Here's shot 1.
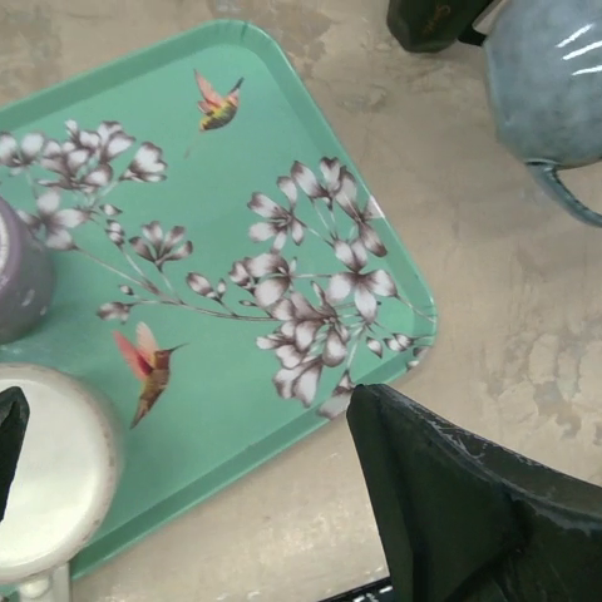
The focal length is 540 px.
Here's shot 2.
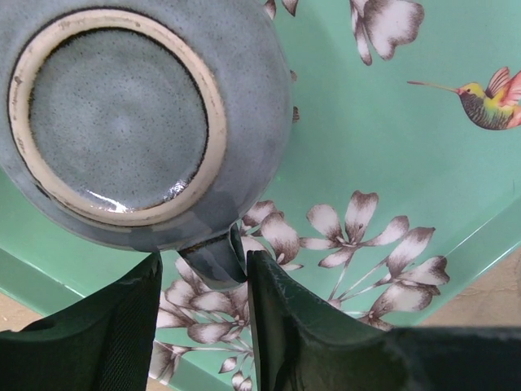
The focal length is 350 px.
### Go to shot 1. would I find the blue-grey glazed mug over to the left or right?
right

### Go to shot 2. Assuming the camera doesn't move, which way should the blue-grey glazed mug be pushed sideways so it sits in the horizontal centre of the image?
right

